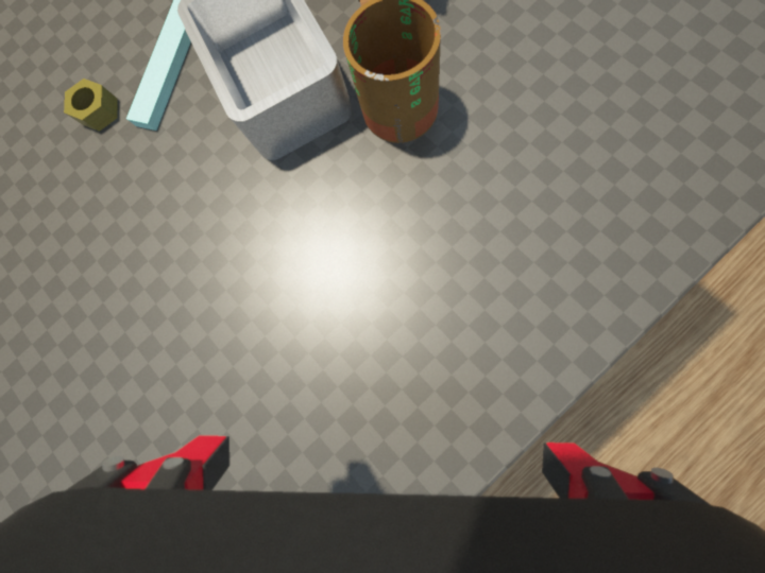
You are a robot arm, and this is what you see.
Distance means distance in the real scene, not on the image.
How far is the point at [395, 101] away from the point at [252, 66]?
about 114 mm
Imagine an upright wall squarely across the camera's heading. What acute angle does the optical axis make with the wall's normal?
about 78°
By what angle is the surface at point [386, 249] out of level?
about 0°
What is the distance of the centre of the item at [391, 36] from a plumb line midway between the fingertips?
about 176 mm
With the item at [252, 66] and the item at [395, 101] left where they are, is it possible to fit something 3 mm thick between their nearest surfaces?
yes
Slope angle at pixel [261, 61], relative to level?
about 0°
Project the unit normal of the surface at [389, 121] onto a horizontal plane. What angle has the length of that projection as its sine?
about 89°
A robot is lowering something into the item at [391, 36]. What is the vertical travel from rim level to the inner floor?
about 53 mm
